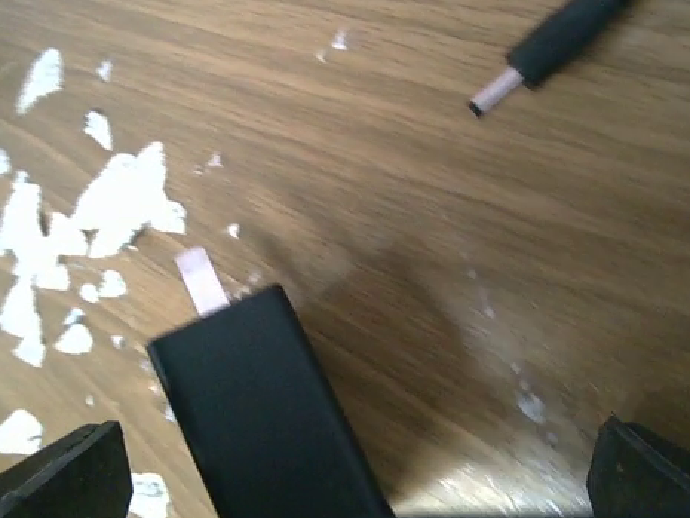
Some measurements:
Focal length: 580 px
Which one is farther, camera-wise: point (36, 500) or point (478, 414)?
Point (478, 414) sits farther back.
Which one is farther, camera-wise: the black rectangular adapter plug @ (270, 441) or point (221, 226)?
Point (221, 226) sits farther back.
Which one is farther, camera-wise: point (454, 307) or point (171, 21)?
Point (171, 21) sits farther back.
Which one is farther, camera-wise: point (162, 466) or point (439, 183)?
Point (162, 466) sits farther back.
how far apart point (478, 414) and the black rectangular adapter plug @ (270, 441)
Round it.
Somewhere around 4 centimeters.
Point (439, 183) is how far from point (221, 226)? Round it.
I'd say 6 centimeters.
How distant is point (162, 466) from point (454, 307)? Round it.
Approximately 10 centimeters.
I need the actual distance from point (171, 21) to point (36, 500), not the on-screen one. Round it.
approx 12 centimeters
